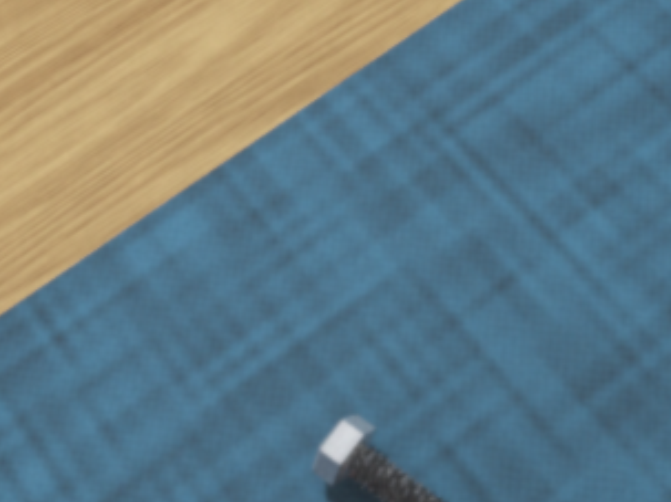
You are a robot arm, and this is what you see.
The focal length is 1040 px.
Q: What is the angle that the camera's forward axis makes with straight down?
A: About 26 degrees
